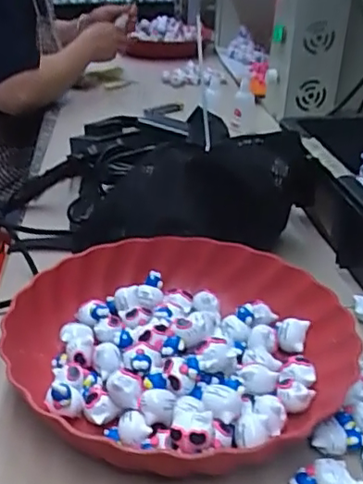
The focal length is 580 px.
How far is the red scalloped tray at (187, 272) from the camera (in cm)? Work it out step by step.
Edges: (0, 351), (362, 351)
Actual span ≈ 26.7 cm
Span in pixels = 362 - 0 = 362 px
Distance from the camera = focal length * actual span / span in pixels = 580 * 26.7 / 362 = 42.8 cm
